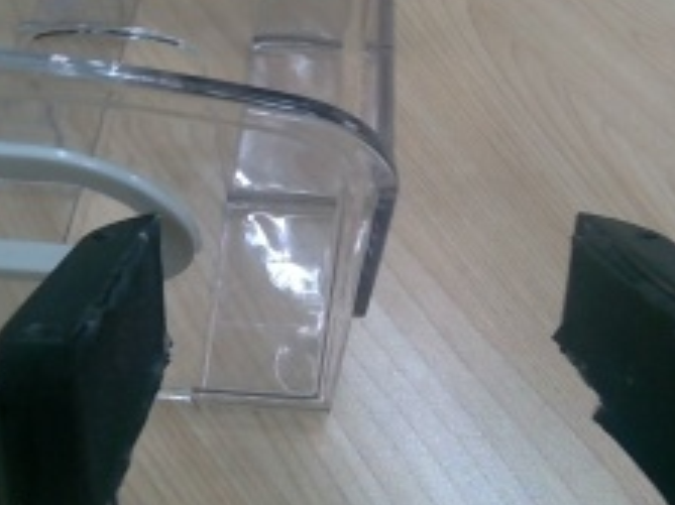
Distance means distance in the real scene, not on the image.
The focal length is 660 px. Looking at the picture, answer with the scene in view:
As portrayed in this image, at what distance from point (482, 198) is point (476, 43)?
3.20 inches

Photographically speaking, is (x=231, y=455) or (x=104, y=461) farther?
(x=231, y=455)

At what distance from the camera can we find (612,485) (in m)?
0.201

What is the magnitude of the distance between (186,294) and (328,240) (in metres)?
0.053

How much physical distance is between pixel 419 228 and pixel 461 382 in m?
0.058

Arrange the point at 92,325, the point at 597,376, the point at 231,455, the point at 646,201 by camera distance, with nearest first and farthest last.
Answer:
1. the point at 92,325
2. the point at 597,376
3. the point at 231,455
4. the point at 646,201

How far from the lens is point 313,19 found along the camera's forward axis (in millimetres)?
293

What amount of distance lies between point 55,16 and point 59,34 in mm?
12

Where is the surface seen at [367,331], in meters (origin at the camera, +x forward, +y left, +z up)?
(0.221, -0.010, -0.026)

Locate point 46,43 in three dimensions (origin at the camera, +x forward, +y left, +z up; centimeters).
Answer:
(28.0, 12.8, 9.2)

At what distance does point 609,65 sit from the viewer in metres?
0.284

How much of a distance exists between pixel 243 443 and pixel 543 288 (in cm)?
11.3

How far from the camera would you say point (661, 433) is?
80mm

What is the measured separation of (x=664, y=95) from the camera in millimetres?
277

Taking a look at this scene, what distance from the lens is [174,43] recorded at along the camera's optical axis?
282 mm

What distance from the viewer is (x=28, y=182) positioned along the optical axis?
24.3cm

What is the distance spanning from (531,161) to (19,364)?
0.738 ft

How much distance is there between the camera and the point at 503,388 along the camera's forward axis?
21.4cm

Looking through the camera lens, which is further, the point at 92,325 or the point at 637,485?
the point at 637,485

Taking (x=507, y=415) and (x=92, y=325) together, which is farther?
(x=507, y=415)

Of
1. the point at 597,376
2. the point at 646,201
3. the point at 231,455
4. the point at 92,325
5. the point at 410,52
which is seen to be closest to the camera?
the point at 92,325

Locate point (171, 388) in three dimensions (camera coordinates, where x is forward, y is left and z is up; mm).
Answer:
(208, 53, -43)

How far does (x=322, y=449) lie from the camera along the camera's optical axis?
7.95 inches
